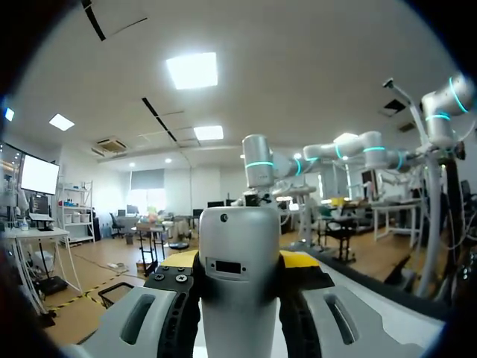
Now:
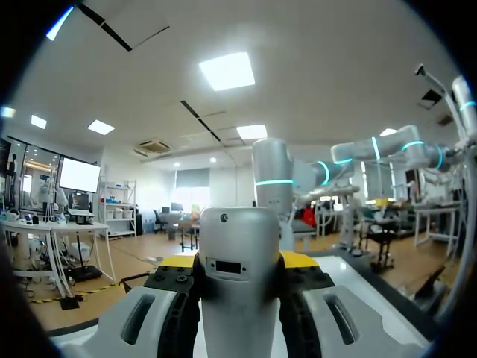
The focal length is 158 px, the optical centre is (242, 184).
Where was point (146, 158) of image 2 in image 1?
[102, 157]
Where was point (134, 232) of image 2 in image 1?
[92, 237]
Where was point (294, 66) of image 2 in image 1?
[260, 70]
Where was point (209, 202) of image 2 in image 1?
[165, 204]
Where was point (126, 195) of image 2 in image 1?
[83, 198]
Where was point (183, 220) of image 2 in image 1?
[141, 223]
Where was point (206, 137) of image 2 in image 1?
[162, 137]
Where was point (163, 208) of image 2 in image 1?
[119, 211]
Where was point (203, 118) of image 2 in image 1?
[161, 117]
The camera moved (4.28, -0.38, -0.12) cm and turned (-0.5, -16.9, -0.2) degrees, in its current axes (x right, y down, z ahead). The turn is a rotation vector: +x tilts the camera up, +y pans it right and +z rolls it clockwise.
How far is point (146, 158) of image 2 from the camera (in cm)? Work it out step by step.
Match in image 1: (102, 157)
Lens distortion: too large to triangulate
Depth by eye ~ 464.0 cm
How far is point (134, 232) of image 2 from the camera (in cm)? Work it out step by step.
Match in image 1: (92, 237)
Lens distortion: too large to triangulate
Depth by eye ~ 388.7 cm
